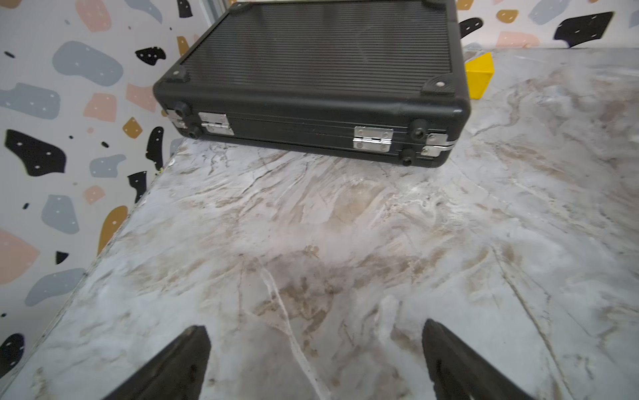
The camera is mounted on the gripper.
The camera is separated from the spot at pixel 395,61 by 0.205 m.
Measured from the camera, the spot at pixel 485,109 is 0.249 m away.
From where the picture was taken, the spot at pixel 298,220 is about 0.201 m away.
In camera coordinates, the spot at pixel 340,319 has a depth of 0.157 m.
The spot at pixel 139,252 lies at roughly 0.203 m from the camera.
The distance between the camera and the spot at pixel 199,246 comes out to 0.199 m.
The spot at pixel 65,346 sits 0.167 m from the camera.
